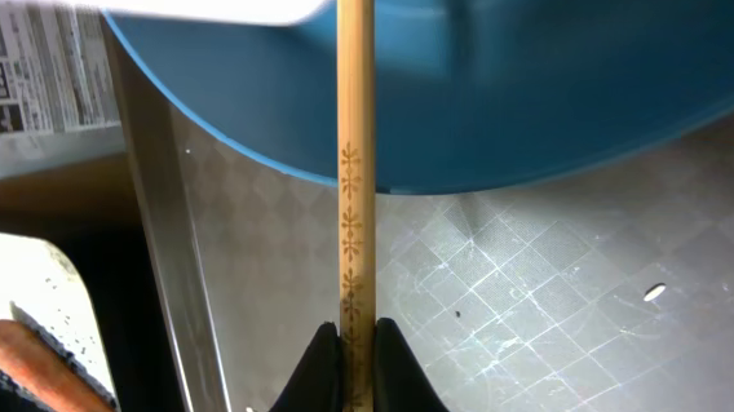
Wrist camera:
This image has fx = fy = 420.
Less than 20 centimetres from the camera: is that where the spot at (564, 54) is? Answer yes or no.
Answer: Yes.
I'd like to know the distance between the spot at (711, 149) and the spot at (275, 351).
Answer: 17.3 centimetres.
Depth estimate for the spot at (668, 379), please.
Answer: 12.5 centimetres.
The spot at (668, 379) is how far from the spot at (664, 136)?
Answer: 9.4 centimetres.
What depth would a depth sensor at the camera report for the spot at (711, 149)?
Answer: 10.7 centimetres.
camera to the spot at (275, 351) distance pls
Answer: 19.1 centimetres.
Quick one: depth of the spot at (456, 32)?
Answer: 12.1 centimetres.
